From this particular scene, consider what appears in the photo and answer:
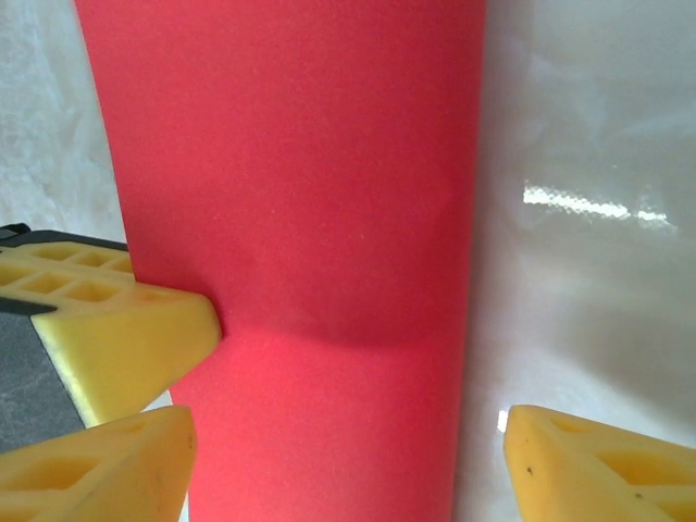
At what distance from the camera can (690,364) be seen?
9.2 cm

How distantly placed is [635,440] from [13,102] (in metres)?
0.435

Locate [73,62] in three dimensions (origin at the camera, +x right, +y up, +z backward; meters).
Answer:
(-0.165, 0.122, -0.254)

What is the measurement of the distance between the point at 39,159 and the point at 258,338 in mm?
304

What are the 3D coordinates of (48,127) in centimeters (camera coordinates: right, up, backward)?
(-21.0, 9.7, -29.6)

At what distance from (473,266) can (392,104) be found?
0.169ft

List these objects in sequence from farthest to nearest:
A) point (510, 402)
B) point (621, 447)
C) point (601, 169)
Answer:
point (510, 402) > point (601, 169) > point (621, 447)

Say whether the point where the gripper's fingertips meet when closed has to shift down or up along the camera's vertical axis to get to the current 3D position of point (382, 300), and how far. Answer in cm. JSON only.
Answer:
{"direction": "up", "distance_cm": 2.7}

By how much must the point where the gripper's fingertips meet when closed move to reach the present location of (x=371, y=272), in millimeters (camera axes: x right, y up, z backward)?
(5, 34, -10)

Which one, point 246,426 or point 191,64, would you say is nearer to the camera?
point 191,64

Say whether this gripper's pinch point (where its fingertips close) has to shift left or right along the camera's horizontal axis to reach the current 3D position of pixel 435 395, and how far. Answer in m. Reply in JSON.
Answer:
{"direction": "right", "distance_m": 0.023}

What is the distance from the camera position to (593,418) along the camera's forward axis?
106 millimetres

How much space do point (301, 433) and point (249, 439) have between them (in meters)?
0.019

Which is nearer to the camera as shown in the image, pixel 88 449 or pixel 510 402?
pixel 88 449

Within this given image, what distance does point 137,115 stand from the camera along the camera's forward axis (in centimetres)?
10.8

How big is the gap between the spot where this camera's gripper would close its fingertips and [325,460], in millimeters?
39

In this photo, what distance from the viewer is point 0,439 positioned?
3.71 inches

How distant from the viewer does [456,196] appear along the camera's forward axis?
0.326 ft

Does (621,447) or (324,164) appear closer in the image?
(621,447)

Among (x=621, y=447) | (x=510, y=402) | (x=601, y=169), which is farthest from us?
(x=510, y=402)

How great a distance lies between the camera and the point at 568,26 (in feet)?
0.313

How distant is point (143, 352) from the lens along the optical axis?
101mm

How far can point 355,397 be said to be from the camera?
0.376 ft

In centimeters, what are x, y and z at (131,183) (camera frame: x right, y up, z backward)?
(-5.9, 2.2, -11.5)

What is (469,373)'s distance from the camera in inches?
4.92

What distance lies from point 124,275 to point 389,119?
8.9cm
